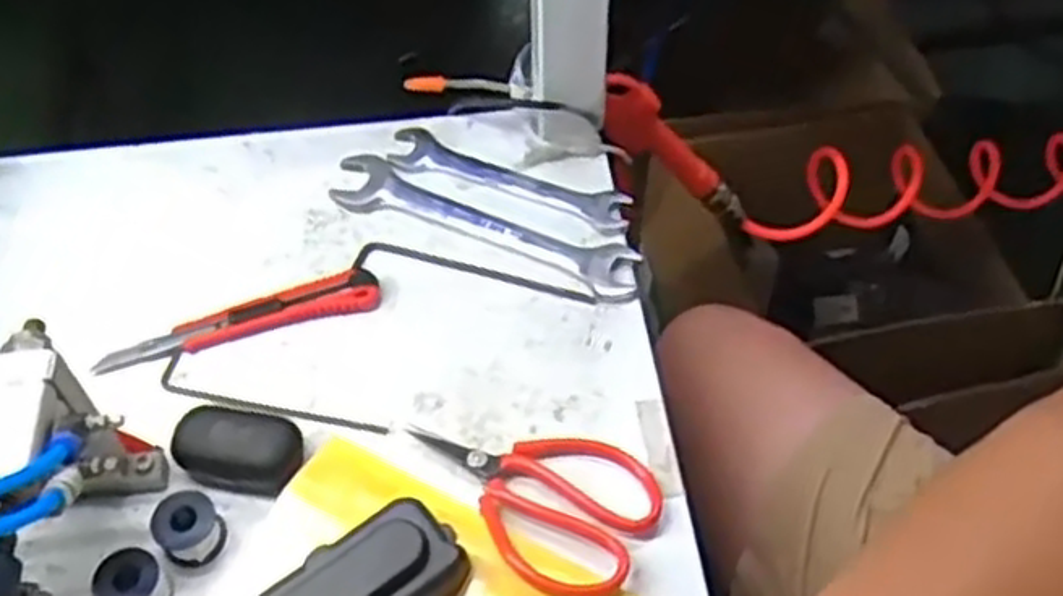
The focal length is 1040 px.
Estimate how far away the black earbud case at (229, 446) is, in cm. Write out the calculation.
Edges: (171, 440), (303, 461)
Physical size parallel to the image plane ≈ 6.7 cm
Size in pixels = √((303 − 171)² + (461 − 440)²) = 134 px
Distance from the camera = focal length × physical size / size in pixels = 1040 × 6.7 / 134 = 52.0 cm
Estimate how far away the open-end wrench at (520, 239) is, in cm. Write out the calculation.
Edges: (330, 189), (635, 292)
Physical size parallel to the image plane ≈ 19.2 cm
Size in pixels = √((635 − 330)² + (292 − 189)²) = 322 px
Distance from the camera = focal length × physical size / size in pixels = 1040 × 19.2 / 322 = 62.0 cm
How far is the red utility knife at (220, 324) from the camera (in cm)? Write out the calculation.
Edges: (92, 366), (382, 296)
Physical size parallel to the image plane ≈ 16.7 cm
Size in pixels = √((382 − 92)² + (366 − 296)²) = 298 px
Distance from the camera = focal length × physical size / size in pixels = 1040 × 16.7 / 298 = 58.3 cm
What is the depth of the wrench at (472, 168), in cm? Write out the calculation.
Edges: (397, 140), (622, 213)
Physical size parallel to the image plane ≈ 14.6 cm
Size in pixels = √((622 − 397)² + (213 − 140)²) = 237 px
Distance from the camera = focal length × physical size / size in pixels = 1040 × 14.6 / 237 = 64.1 cm
